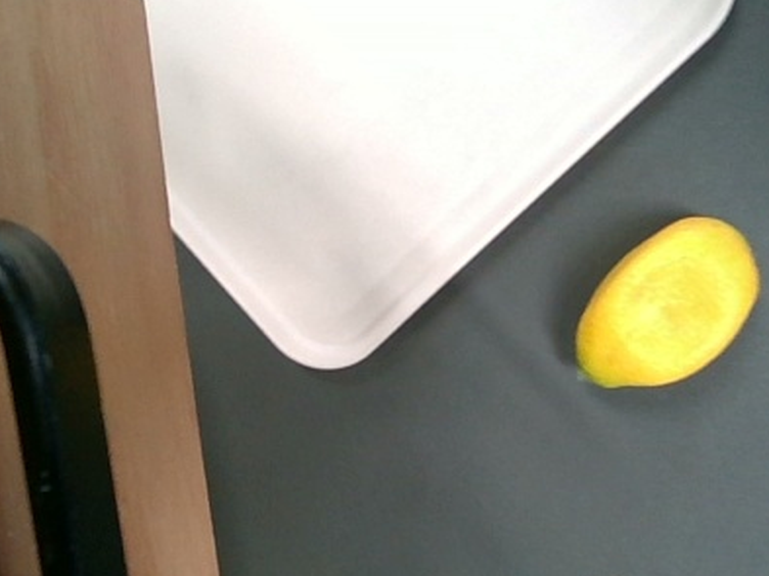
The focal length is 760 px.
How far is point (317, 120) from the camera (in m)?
0.36
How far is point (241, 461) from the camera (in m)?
0.41
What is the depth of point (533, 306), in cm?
36.2
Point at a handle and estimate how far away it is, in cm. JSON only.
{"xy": [59, 455], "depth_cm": 10.8}
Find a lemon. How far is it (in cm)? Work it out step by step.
Position in the image: (668, 302)
Edges: (595, 383), (742, 236)
Apparent size = sqrt((742 - 595)^2 + (383 - 236)^2) = 208 px
Actual size: about 8.6 cm
Depth = focal length * actual size / apparent size = 760 * 8.6 / 208 = 31.4 cm
